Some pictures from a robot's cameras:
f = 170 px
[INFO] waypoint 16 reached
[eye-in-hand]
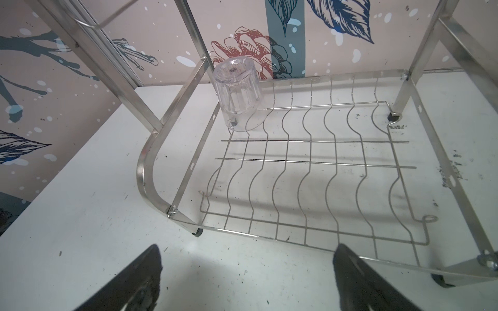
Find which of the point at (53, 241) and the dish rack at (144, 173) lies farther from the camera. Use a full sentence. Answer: Between the dish rack at (144, 173) and the point at (53, 241), the one that lies farther from the camera is the point at (53, 241).
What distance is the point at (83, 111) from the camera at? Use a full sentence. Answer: The estimated depth of the point at (83, 111) from the camera is 0.564 meters.
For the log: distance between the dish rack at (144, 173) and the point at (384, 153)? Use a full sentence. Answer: The real-world distance between the dish rack at (144, 173) and the point at (384, 153) is approximately 0.346 meters.
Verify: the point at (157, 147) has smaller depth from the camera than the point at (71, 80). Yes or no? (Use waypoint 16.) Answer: Yes.
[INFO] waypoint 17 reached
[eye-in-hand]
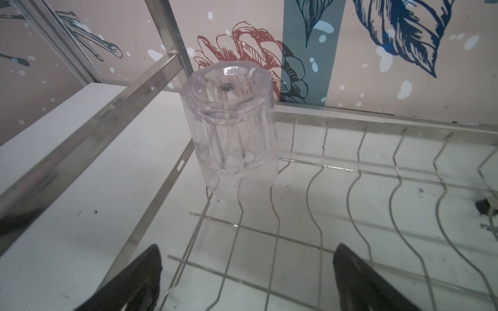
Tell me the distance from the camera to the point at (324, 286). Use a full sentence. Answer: The point at (324, 286) appears at a camera distance of 0.163 meters.
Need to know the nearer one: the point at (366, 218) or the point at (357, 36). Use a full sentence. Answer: Weighing the point at (366, 218) against the point at (357, 36) for camera distance, the nearer is the point at (366, 218).
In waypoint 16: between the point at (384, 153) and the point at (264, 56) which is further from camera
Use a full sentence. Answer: Of the point at (384, 153) and the point at (264, 56), the one sitting further away is the point at (264, 56).
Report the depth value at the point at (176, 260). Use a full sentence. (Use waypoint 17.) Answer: The scene depth at the point at (176, 260) is 0.191 meters.
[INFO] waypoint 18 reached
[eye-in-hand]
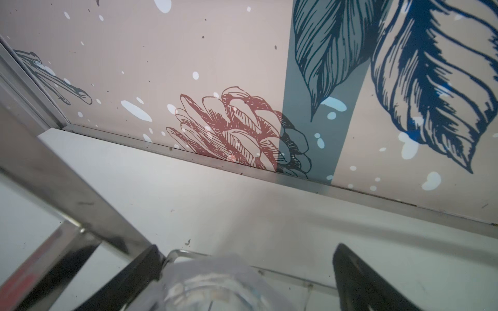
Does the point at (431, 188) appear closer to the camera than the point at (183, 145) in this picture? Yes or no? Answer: Yes.
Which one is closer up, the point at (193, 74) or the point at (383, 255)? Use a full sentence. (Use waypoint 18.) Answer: Between the point at (383, 255) and the point at (193, 74), the nearer to the camera turns out to be the point at (383, 255).
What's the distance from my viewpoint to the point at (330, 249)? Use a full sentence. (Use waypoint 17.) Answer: The camera's distance to the point at (330, 249) comes out to 0.180 meters.
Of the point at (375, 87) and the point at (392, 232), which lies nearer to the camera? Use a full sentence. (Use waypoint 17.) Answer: Comparing the point at (375, 87) and the point at (392, 232), the smaller distance from the camera belongs to the point at (392, 232).
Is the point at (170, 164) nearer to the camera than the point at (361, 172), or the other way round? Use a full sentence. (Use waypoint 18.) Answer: Comparing the point at (361, 172) and the point at (170, 164), the smaller distance from the camera belongs to the point at (361, 172).
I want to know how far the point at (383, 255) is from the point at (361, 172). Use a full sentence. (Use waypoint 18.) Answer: distance from the point at (383, 255) to the point at (361, 172) is roughly 0.101 meters
